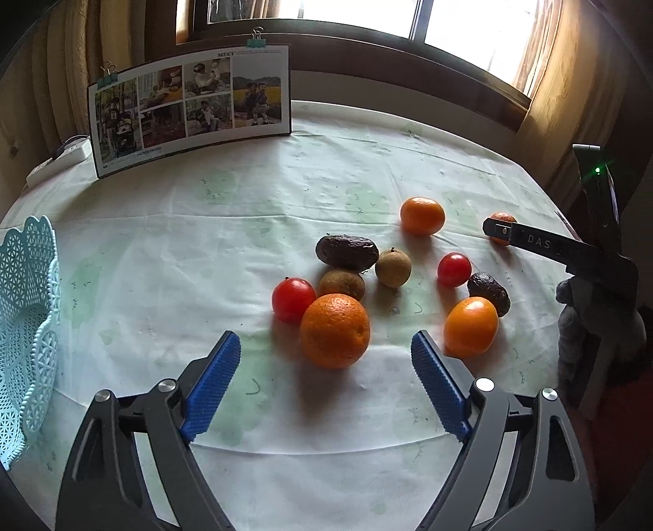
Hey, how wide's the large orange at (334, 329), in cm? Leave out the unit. 3.5
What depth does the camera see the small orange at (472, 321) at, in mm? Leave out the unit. 132
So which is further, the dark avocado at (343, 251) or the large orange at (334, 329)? dark avocado
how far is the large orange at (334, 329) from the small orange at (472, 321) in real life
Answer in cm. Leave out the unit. 8.7
